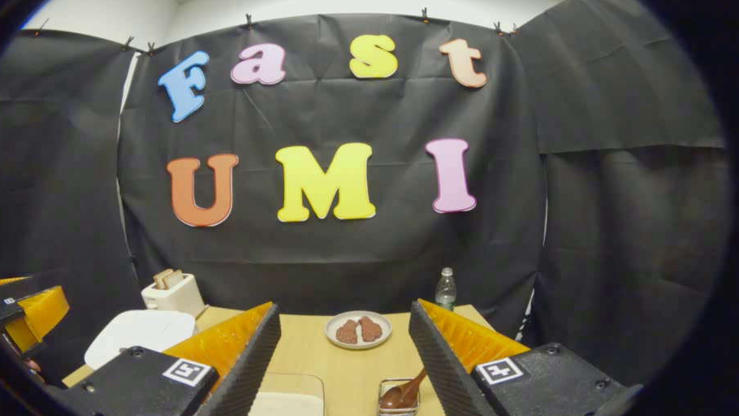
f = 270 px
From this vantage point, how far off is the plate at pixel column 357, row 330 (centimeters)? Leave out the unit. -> 72.7
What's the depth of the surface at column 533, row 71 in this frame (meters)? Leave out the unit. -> 0.964
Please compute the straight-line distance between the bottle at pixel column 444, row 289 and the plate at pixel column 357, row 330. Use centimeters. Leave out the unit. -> 29.5
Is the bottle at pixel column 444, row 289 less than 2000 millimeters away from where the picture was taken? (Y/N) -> Y
